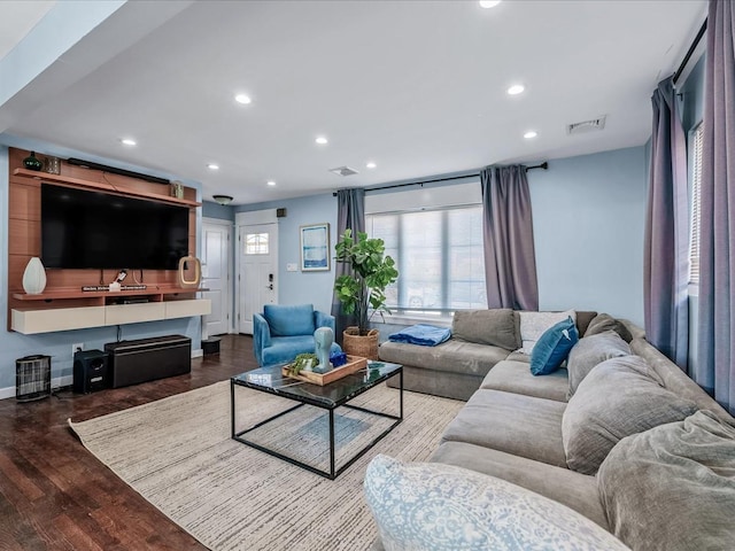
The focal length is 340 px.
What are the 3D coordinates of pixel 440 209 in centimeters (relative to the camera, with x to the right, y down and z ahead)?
(99, -89, 462)

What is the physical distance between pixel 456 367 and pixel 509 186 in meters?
2.25

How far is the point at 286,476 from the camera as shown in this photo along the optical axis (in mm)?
2066

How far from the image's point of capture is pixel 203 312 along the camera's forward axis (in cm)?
464

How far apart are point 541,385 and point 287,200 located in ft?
16.1

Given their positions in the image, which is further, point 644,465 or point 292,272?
point 292,272

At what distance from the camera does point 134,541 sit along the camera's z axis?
1581 millimetres

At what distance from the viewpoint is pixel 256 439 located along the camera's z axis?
2527 millimetres

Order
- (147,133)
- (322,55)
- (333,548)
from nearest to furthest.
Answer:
1. (333,548)
2. (322,55)
3. (147,133)

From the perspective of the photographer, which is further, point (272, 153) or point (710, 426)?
point (272, 153)

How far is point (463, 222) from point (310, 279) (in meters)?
2.66

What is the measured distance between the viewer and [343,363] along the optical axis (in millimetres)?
2748

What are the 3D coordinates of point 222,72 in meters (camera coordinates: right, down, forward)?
(-0.93, -1.29, 2.18)

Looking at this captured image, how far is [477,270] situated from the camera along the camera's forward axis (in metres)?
4.37

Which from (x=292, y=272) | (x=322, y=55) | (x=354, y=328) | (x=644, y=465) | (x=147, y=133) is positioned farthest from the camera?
(x=292, y=272)

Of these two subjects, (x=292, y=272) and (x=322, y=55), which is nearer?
(x=322, y=55)

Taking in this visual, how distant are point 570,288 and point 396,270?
2.10m

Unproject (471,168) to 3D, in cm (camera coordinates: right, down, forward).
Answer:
(130, -135, 429)

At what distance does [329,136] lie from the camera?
3.21 meters

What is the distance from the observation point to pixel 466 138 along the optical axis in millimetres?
3293

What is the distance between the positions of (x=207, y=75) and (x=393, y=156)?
2.07 m

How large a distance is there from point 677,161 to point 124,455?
4.05 m

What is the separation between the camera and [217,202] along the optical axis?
19.2ft
